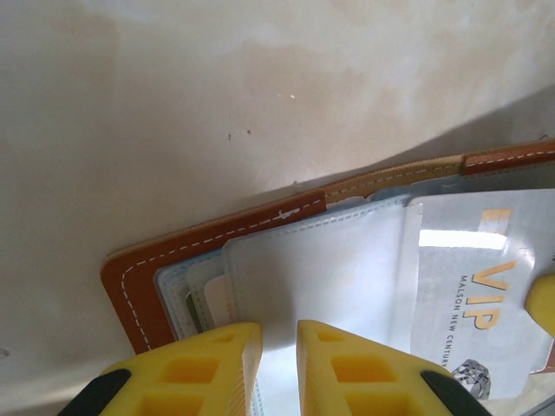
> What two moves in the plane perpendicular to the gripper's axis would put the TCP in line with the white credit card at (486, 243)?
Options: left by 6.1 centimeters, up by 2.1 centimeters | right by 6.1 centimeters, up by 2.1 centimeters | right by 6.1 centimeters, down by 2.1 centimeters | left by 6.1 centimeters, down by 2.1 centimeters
right by 6.1 centimeters, up by 2.1 centimeters
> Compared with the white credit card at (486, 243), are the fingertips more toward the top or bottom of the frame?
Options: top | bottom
bottom
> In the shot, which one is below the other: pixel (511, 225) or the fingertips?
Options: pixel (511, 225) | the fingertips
the fingertips
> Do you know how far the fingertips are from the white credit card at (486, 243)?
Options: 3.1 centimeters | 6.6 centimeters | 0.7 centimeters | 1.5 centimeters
6.6 centimeters
